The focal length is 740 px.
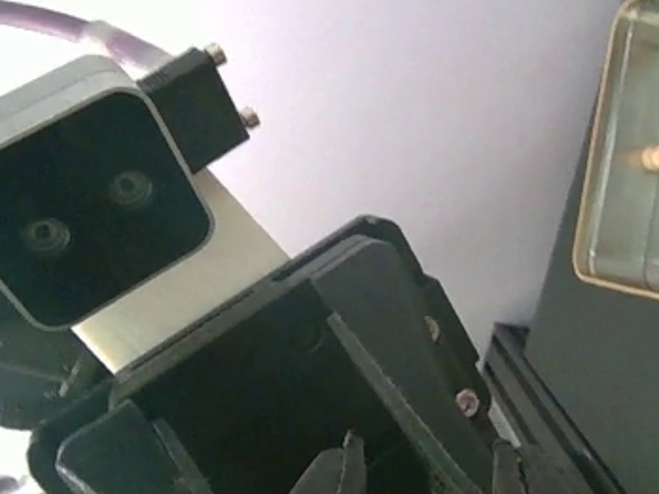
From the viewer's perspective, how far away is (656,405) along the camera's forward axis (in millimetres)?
441

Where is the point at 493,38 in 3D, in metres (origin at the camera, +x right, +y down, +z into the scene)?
(0.147, -0.187, 0.649)

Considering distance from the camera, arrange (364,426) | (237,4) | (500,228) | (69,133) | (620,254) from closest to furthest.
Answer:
(69,133) < (364,426) < (620,254) < (237,4) < (500,228)

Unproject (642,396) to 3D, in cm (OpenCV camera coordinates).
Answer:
(20.0, 9.6, 45.7)

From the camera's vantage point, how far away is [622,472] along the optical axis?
0.466 meters

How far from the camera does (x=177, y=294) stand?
0.177 meters

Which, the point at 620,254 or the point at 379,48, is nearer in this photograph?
the point at 620,254

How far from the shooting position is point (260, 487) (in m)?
0.158

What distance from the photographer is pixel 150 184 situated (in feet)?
0.496

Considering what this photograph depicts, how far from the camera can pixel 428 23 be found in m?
0.642

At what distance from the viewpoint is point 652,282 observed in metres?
0.451

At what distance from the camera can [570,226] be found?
0.599m

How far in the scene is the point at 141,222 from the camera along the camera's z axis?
154 millimetres

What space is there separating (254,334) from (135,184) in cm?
4.0

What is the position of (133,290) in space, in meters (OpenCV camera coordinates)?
(-0.041, 0.009, 0.162)

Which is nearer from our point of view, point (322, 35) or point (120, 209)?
point (120, 209)

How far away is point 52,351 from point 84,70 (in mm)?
116

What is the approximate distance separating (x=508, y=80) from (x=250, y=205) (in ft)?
0.855

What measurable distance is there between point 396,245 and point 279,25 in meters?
0.490

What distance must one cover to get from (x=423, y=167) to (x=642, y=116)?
252 mm

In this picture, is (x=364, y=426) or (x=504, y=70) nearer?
(x=364, y=426)

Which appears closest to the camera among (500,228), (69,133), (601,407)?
(69,133)

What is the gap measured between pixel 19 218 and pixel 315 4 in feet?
1.748
